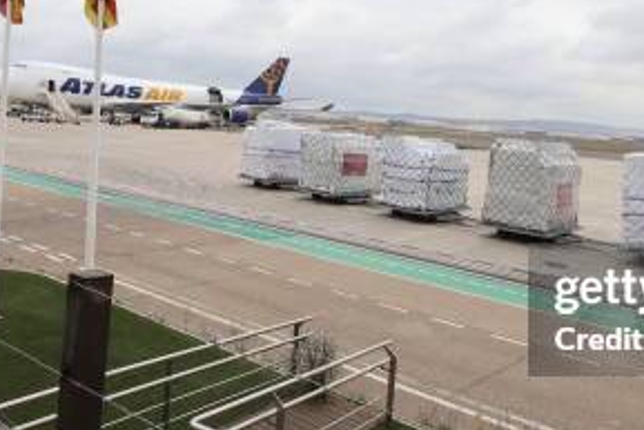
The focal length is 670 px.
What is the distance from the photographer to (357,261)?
21915 millimetres

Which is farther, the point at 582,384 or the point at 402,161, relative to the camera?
the point at 402,161

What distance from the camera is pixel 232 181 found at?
133ft

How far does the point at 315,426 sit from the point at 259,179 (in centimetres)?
2877

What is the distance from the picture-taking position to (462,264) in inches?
866

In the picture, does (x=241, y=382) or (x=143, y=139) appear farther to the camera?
(x=143, y=139)

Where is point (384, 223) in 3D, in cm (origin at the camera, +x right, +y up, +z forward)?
(277, -36, 2881)

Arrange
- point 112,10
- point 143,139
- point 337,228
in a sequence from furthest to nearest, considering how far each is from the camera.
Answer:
point 143,139 > point 337,228 > point 112,10

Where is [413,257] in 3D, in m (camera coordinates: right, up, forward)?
(3.17, -1.42, 22.74)

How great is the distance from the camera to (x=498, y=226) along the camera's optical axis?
25844mm

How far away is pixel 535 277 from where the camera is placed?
20.4 meters

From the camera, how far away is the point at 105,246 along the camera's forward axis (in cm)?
2243

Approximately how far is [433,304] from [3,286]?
1042 cm

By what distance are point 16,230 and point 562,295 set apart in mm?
17929

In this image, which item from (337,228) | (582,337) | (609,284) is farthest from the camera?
(337,228)

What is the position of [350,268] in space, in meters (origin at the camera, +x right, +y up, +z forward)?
(0.98, -1.63, 20.96)

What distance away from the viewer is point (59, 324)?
48.4 feet

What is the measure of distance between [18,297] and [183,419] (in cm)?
782

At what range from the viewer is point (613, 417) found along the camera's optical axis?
11227 mm

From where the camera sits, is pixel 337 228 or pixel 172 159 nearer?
pixel 337 228

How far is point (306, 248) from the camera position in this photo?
2355 centimetres

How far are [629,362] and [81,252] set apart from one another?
51.9 ft

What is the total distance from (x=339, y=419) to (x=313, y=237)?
51.6 ft
